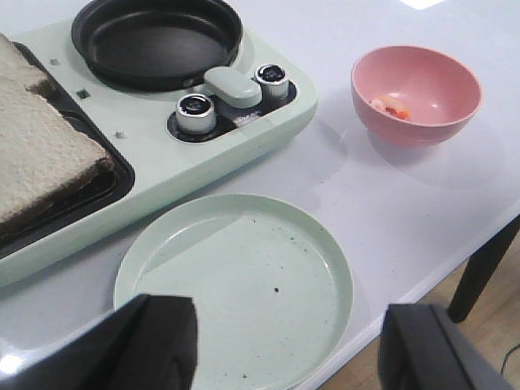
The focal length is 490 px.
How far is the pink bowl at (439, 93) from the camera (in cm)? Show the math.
Actual span ≈ 13.2 cm
Opposite edges: (353, 96), (481, 96)
Span in the image = 481 - 353 = 128 px
Depth = focal length × actual span / span in the image = 490 × 13.2 / 128 = 50.5 cm
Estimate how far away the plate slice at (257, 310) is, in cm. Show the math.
Actual span ≈ 17.9 cm
Opposite edges: (171, 210), (310, 372)
Span in the image = √((310 - 171)² + (372 - 210)²) = 213 px
Depth = focal length × actual span / span in the image = 490 × 17.9 / 213 = 41.2 cm
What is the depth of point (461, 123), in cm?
47.0
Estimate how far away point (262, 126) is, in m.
0.447
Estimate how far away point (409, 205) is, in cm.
48.1
